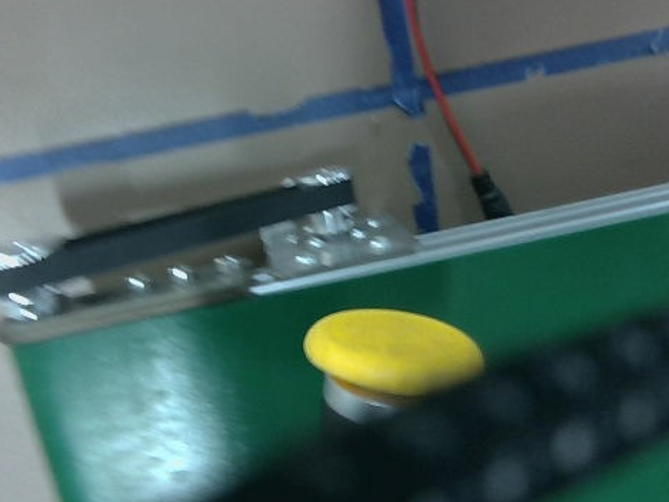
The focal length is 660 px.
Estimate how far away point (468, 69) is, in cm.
26.7
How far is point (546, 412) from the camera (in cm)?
15.4
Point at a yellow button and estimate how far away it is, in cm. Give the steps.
Pixel: (393, 353)
Endpoints: (325, 377), (449, 326)
Size in the image = sqrt((449 - 325)^2 + (377 - 326)^2) = 134 px
Actual size ≈ 3.6 cm
Distance from the camera = focal length * actual size / size in the image = 660 * 3.6 / 134 = 17.7 cm
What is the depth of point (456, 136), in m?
0.27
